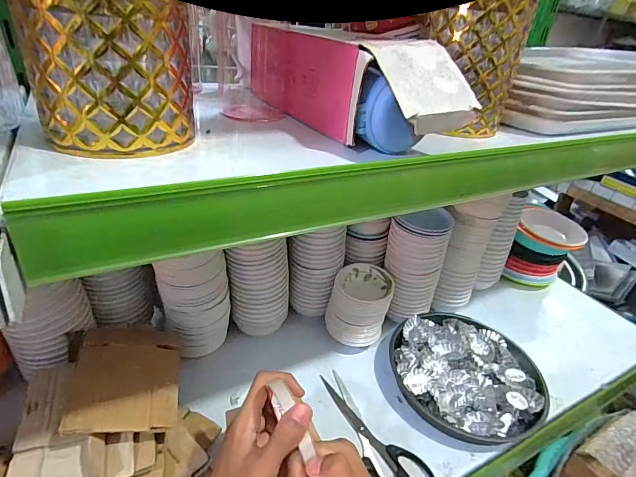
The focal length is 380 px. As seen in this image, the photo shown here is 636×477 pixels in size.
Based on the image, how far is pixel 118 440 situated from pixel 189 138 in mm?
302

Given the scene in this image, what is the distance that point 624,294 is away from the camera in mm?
1907

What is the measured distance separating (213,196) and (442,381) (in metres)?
0.441

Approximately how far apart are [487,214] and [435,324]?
0.192m

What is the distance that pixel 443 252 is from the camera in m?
0.590

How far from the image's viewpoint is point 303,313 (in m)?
0.621

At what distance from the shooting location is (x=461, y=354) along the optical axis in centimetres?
56.5

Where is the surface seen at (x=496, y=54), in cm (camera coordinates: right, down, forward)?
(16.0, -16.5, 34.5)

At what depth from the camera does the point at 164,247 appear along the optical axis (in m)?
0.223

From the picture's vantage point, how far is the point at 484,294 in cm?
77.0

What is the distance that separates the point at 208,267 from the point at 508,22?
1.361 feet

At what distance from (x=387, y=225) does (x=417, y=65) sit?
1.103 ft

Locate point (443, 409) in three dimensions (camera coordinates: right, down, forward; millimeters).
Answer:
(162, 221, 495)

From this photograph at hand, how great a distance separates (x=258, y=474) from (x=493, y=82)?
0.387m

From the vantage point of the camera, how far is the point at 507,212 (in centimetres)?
62.2

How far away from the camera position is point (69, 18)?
0.678 ft

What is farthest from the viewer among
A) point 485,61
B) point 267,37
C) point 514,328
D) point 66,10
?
point 514,328

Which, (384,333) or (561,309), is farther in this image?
(561,309)

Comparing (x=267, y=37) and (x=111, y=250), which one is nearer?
(x=111, y=250)

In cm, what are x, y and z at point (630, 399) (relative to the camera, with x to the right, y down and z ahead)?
(57.4, 29.6, 70.5)

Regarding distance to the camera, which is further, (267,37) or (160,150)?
(267,37)

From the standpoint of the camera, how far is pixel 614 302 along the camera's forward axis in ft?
6.301

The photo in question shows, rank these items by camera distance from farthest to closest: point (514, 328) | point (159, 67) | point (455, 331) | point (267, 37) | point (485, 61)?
point (514, 328) → point (455, 331) → point (267, 37) → point (485, 61) → point (159, 67)
